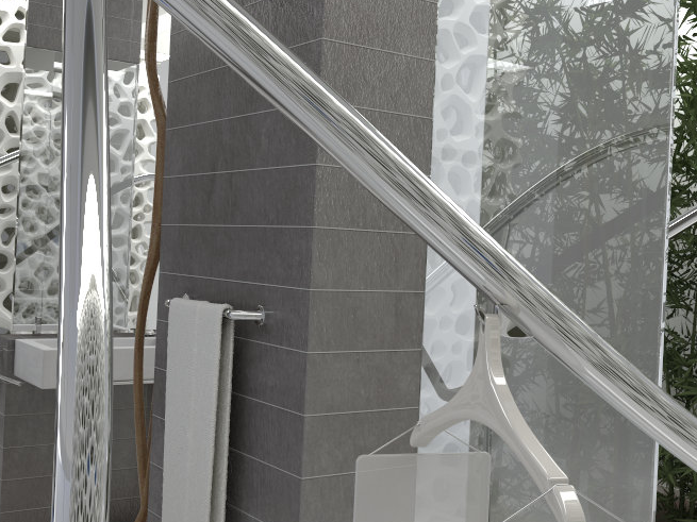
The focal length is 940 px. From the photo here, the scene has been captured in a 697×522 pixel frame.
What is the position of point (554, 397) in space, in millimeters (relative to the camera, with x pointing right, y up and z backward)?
(533, -351, -2434)

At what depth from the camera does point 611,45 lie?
98.7 inches

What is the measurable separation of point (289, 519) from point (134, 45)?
284 centimetres

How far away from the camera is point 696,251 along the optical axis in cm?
509

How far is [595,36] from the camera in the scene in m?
2.47

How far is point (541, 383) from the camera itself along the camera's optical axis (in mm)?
2404

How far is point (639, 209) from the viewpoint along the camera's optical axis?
8.52 ft

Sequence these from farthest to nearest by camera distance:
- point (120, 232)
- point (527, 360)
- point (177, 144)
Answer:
point (120, 232), point (177, 144), point (527, 360)

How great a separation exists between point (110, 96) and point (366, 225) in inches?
98.7

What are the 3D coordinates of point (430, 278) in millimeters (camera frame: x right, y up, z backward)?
(190, -39, -2184)

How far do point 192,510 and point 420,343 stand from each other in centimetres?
67

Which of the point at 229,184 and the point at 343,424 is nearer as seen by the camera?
the point at 343,424

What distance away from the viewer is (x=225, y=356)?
2.19 m

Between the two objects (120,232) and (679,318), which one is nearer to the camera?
(120,232)

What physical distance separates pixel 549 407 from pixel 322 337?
0.73m

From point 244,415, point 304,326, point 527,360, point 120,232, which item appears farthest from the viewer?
point 120,232

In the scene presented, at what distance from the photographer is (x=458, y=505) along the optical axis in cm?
133

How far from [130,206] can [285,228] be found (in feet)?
7.77

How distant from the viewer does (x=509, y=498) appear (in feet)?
7.72

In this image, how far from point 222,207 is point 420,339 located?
597 mm

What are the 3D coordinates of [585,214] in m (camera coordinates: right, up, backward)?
(0.62, 0.12, -2.48)

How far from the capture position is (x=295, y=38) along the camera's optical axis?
2.08 meters

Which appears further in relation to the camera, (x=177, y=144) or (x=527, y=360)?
(x=177, y=144)
